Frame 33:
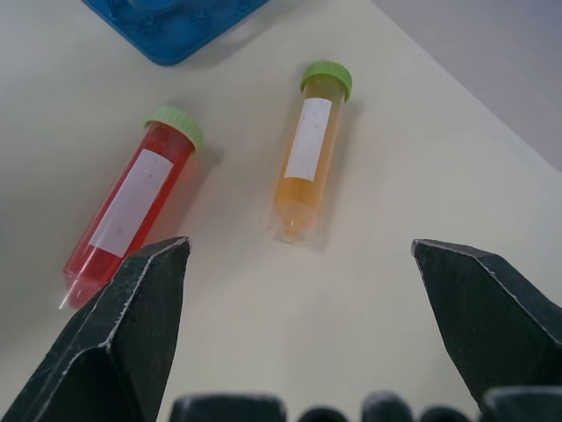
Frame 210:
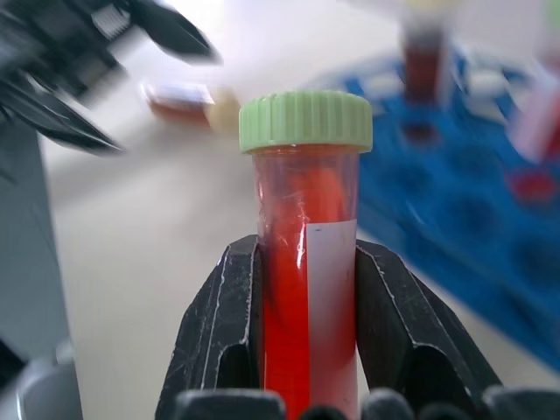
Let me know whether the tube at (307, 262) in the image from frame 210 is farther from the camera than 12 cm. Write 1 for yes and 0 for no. 0
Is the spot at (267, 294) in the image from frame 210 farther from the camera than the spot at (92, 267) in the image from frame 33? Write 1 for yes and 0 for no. 0
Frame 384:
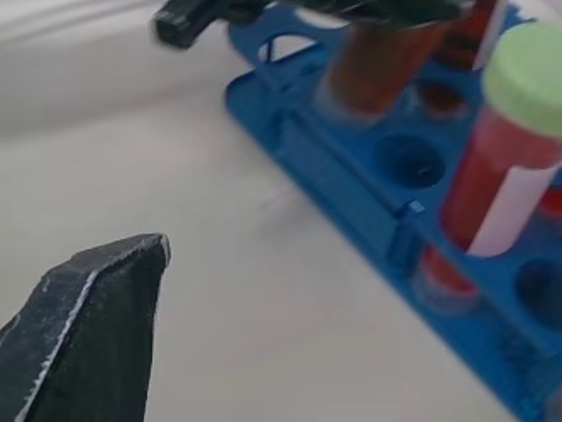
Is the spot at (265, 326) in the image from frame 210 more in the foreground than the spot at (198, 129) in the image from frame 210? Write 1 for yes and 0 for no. 1
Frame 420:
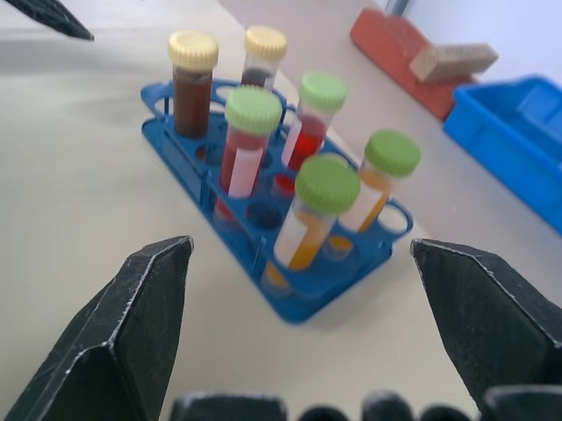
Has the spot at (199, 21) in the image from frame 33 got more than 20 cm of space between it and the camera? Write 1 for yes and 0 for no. 1
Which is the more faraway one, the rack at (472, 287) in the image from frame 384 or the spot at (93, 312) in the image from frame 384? the rack at (472, 287) in the image from frame 384
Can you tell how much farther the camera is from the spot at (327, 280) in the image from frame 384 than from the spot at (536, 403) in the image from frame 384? 4.6 cm
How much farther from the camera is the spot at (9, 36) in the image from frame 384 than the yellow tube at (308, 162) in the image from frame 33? 12.6 cm
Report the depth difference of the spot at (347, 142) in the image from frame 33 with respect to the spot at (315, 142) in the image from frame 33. 3.8 cm
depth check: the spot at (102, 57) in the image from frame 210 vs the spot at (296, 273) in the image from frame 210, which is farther the spot at (102, 57) in the image from frame 210
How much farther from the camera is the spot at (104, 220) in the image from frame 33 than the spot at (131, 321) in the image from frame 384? 9.7 cm
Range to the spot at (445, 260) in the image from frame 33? 8.6 cm
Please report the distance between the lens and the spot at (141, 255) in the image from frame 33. 7.8 cm
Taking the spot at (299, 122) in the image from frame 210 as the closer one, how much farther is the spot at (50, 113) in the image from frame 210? 10.7 cm
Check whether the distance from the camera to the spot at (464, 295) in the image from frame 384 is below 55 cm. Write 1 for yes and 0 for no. 1
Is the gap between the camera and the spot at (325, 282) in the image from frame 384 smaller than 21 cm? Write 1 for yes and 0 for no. 0
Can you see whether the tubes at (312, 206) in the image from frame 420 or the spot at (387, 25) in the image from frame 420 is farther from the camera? the spot at (387, 25) in the image from frame 420
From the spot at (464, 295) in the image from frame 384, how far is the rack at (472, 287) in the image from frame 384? 0.6 cm
